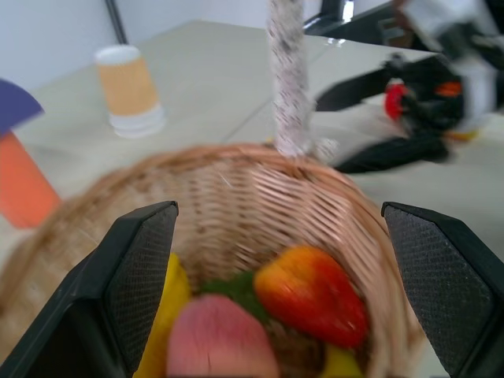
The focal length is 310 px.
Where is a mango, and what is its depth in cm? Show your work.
Position in the image: (315, 295)
Edge pixels: (277, 257), (355, 348)
Apparent span = sqrt((355 - 277)**2 + (348 - 257)**2) = 120 px
Actual span ~ 6.7 cm
Depth = focal length * actual span / apparent span = 310 * 6.7 / 120 = 17.3 cm
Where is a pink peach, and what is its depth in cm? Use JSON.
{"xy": [221, 339], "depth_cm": 15.1}
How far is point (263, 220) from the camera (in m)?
0.234
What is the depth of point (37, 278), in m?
0.163
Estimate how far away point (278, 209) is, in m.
0.220
